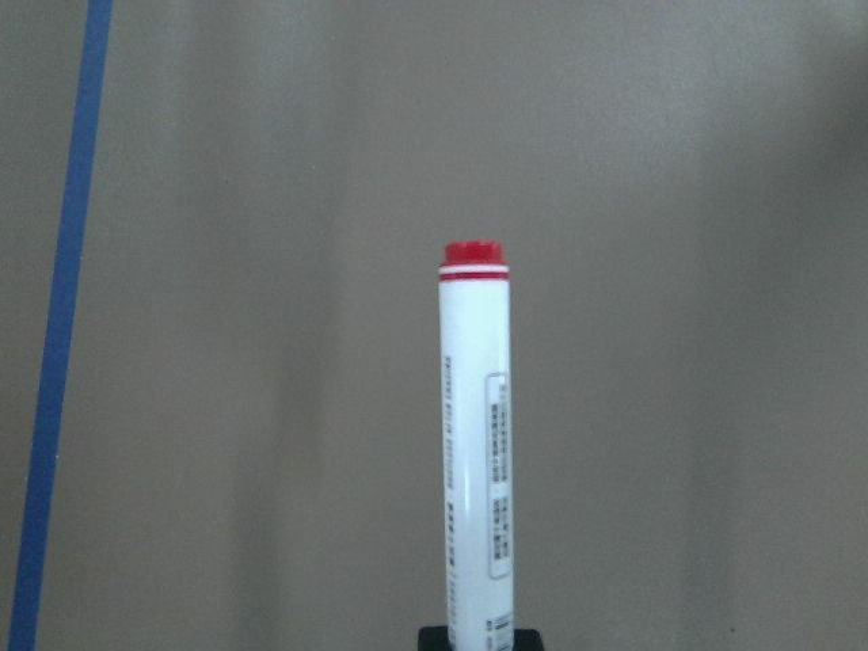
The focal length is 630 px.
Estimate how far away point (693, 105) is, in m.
0.273
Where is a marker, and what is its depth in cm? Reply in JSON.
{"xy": [475, 271], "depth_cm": 12.1}
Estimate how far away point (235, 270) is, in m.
0.256
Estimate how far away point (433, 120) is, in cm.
26.4
